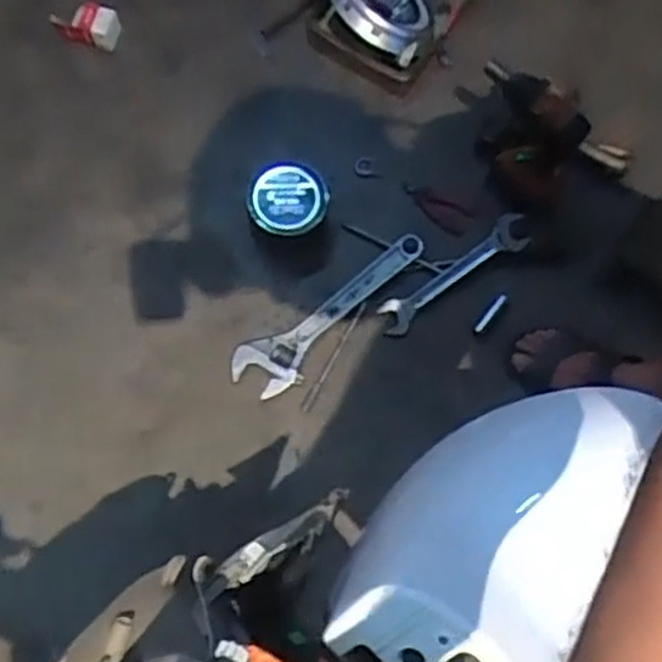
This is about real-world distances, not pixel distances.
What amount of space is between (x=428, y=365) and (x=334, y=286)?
0.699 feet

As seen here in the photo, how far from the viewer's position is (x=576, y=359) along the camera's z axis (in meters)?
1.317

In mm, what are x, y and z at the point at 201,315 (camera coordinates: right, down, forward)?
(-214, -25, 1354)

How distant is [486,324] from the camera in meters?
1.370

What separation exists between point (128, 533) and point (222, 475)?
0.543 ft

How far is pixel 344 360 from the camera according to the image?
1.354 metres

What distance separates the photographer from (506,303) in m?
1.372

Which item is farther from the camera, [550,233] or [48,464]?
[550,233]

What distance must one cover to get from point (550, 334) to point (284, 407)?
45.0cm

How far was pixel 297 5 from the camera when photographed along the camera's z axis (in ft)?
5.743

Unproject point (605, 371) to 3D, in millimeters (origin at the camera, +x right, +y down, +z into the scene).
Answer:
(430, 64, 1291)

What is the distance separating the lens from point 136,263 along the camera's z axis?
1.418 metres

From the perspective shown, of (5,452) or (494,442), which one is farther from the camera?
(5,452)

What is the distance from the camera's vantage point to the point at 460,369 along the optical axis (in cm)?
136.6

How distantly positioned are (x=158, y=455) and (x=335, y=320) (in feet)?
1.175

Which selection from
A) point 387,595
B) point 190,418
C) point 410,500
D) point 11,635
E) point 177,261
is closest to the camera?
point 387,595

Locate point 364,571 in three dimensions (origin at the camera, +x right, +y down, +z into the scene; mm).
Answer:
(29, 206, 707)

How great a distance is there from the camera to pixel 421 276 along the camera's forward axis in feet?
4.551

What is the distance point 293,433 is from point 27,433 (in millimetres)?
407

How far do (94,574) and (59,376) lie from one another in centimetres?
32.2

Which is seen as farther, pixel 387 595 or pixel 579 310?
pixel 579 310

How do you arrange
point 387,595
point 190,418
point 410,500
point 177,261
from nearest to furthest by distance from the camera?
point 387,595 < point 410,500 < point 190,418 < point 177,261

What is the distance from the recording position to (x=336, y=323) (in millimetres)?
1365
